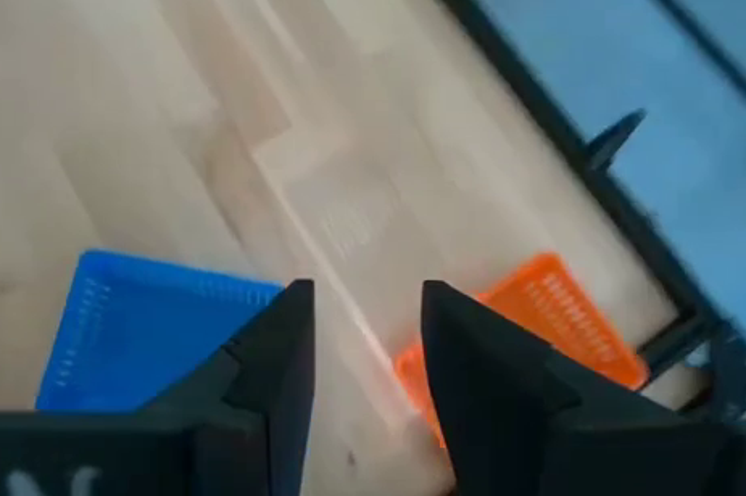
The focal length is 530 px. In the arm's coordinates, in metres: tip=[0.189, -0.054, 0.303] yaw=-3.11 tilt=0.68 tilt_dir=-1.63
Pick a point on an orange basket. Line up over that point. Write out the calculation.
Orange basket: pixel (538, 297)
Where the gripper would land: (296, 373)
Offset right in the picture: about 0.192 m
Offset up in the picture: about 0.058 m
Picture right, in the arm's axes = (cos(yaw), sin(yaw)) = (cos(-3.11), sin(-3.11)) = (-1.000, -0.032)
Picture up, in the arm's axes = (-sin(yaw), cos(yaw)) = (0.032, -1.000)
Move = offset right * picture right + offset up * picture up = 0.192 * (-1.000, -0.032) + 0.058 * (0.032, -1.000) = (-0.190, -0.064) m
New position = tip + move = (0.189, -0.054) + (-0.190, -0.064) = (-0.001, -0.118) m
Distance to move = sqrt((-0.190)^2 + (-0.064)^2) = 0.200 m
Lined up before moving (within 0.02 m)? 0.200 >= 0.02, so no
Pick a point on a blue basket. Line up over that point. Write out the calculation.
Blue basket: pixel (155, 311)
Where the gripper would land: (296, 373)
Offset right in the picture: about -0.110 m
Offset up in the picture: about 0.045 m
Picture right, in the arm's axes = (cos(yaw), sin(yaw)) = (cos(-3.11), sin(-3.11)) = (-1.000, -0.032)
Picture up, in the arm's axes = (-sin(yaw), cos(yaw)) = (0.032, -1.000)
Move = offset right * picture right + offset up * picture up = -0.110 * (-1.000, -0.032) + 0.045 * (0.032, -1.000) = (0.111, -0.041) m
New position = tip + move = (0.189, -0.054) + (0.111, -0.041) = (0.300, -0.095) m
Distance to move = sqrt(0.111^2 + (-0.041)^2) = 0.118 m
Lined up before moving (within 0.02 m)? 0.118 >= 0.02, so no
